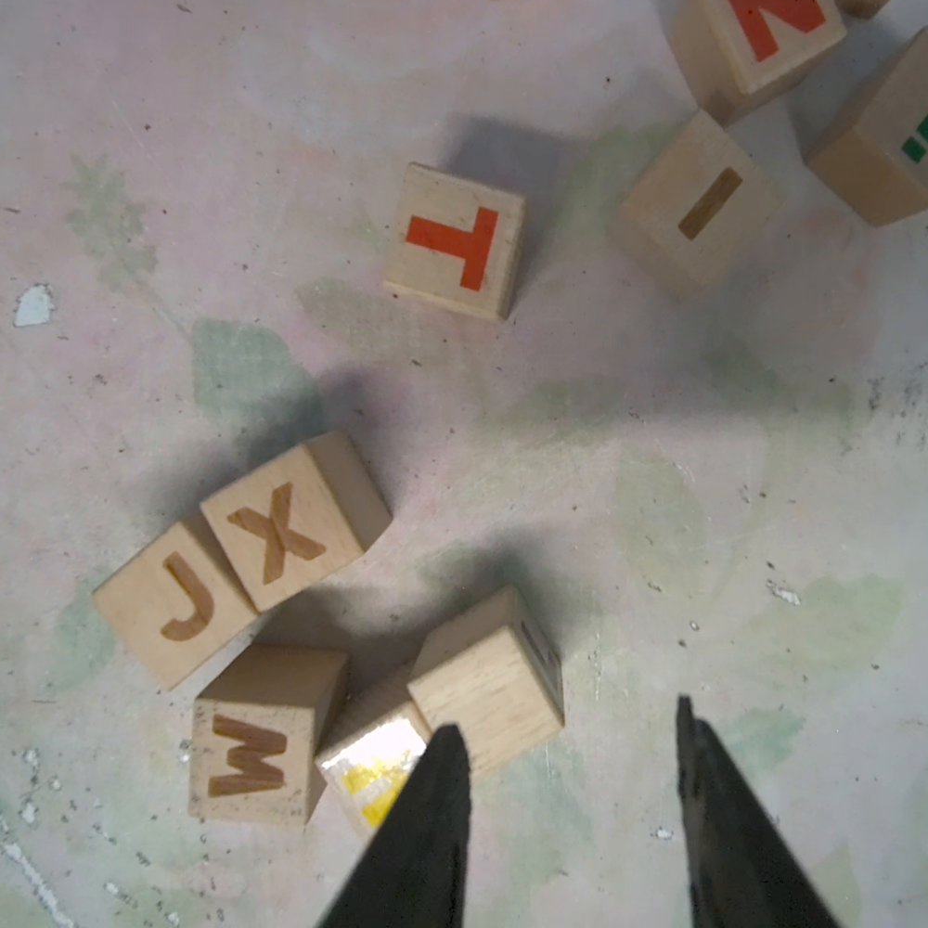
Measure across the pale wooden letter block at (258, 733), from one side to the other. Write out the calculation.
Actual size ≈ 3.2 cm
Edges: (192, 727), (320, 739)
Size in pixels = √((320 - 192)² + (739 - 727)²) = 129 px
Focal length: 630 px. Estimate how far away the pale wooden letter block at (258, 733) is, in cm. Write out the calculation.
Depth = focal length × actual size / size in pixels = 630 × 3.2 / 129 = 15.6 cm
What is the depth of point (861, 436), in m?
0.187
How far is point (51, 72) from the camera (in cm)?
17.2
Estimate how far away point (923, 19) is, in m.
0.180
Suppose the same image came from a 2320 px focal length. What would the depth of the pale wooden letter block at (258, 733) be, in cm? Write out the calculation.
Depth = focal length × actual size / size in pixels = 2320 × 3.2 / 129 = 57.6 cm
